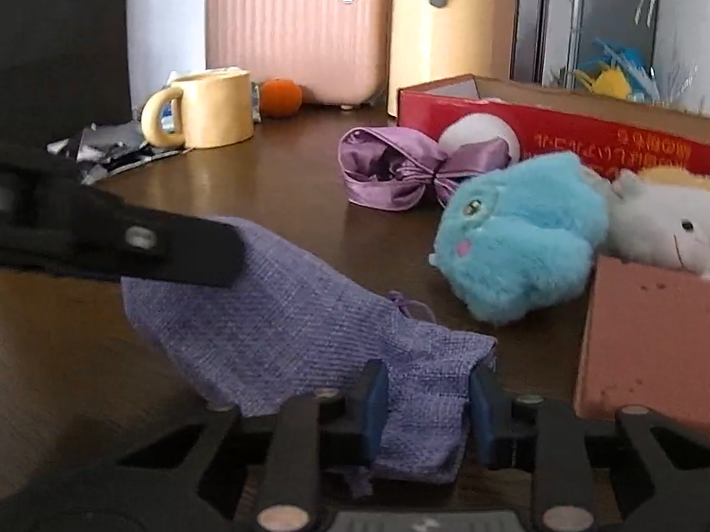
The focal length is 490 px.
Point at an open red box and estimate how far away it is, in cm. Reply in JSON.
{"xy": [590, 132], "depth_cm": 35.1}
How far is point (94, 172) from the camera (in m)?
0.370
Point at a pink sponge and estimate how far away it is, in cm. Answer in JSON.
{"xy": [675, 340], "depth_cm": 15.4}
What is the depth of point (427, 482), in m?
0.128
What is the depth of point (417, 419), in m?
0.137
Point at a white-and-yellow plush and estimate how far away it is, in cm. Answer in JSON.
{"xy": [681, 223], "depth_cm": 21.6}
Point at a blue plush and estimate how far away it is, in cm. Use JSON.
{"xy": [518, 236], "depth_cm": 21.1}
